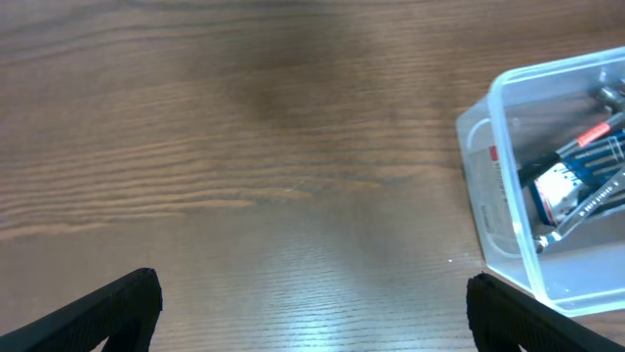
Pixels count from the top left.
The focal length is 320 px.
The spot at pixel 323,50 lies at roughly 345 millimetres from the camera.
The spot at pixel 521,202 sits 231 millimetres from the camera.
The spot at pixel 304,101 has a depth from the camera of 341 millimetres.
